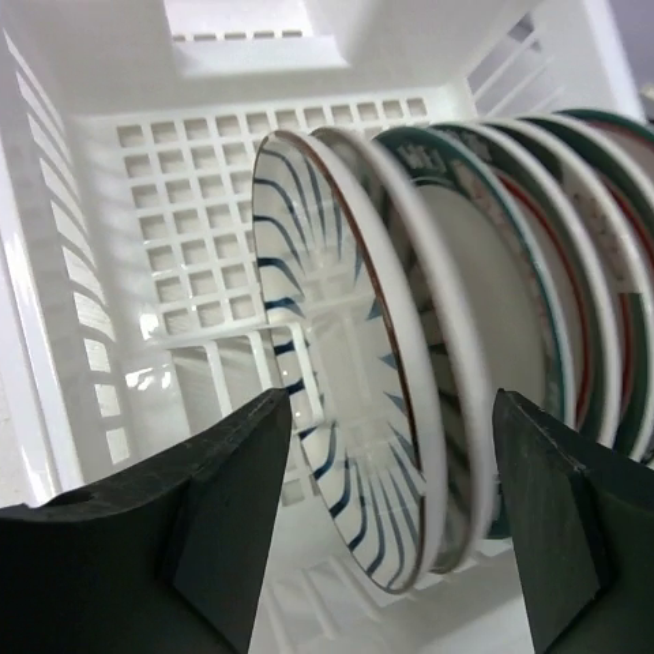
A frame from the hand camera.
1. Would the dish rack seen at (116, 116) appear on the left or right if this photo were shown unmirrored?
left
2. One statement says the dish rack seen at (116, 116) is right of the image centre; another says it is left. Which should be rejected, the second or the first?
the first
